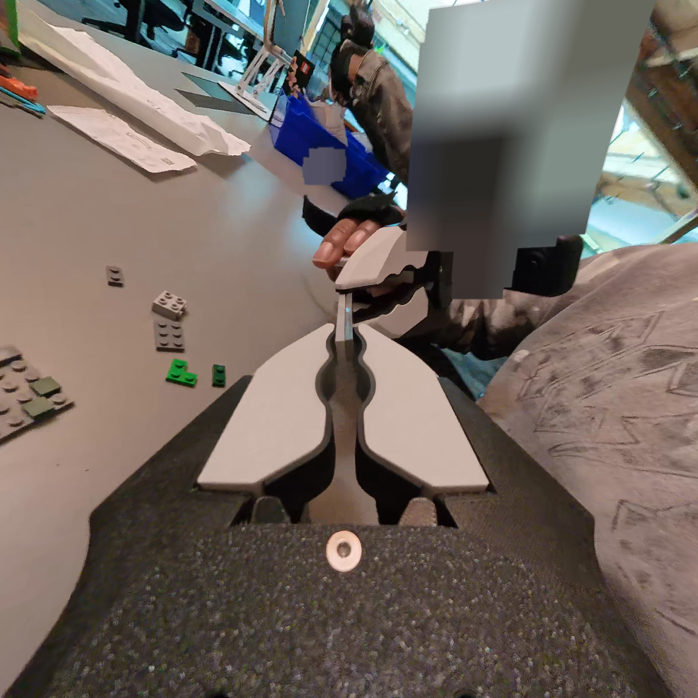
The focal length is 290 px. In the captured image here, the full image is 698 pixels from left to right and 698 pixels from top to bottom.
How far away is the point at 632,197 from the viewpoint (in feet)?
15.96

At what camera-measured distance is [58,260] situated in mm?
188

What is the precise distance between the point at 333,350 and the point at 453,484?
0.07 metres

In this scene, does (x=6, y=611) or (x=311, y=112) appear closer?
(x=6, y=611)

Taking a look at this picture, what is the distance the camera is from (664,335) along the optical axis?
20.7 cm

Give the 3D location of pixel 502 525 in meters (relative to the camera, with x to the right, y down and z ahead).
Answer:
(0.030, 0.034, 0.057)

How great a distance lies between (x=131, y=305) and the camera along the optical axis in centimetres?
19.8

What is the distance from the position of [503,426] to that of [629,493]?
0.10 metres

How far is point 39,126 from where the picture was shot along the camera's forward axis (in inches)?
10.27

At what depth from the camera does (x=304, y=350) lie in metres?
0.11

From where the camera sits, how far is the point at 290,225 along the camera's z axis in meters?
0.44

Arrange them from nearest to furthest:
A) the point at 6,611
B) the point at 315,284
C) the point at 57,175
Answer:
the point at 6,611
the point at 57,175
the point at 315,284

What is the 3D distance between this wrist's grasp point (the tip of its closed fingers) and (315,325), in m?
0.17

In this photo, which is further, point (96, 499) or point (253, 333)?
point (253, 333)

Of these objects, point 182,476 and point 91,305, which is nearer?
point 182,476

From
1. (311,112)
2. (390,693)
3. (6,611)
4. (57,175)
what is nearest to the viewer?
(390,693)

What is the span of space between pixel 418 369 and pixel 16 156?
341 mm

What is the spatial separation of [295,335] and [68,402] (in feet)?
0.55

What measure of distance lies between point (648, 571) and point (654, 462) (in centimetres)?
5.6

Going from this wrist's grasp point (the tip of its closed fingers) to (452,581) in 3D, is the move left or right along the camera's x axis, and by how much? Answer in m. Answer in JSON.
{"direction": "right", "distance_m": 0.017}

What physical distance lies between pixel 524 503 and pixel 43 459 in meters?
0.18

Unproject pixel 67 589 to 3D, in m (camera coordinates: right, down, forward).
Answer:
(-0.103, 0.089, 0.108)

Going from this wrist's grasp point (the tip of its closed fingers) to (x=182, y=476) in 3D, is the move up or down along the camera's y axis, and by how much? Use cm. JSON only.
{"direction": "down", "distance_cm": 3.7}

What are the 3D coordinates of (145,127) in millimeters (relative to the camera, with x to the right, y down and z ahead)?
(-263, -287, 379)

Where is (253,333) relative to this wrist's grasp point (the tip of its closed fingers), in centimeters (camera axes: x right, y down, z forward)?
(-8.0, -0.4, 10.5)

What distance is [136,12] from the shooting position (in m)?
2.14

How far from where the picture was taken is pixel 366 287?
15.7 cm
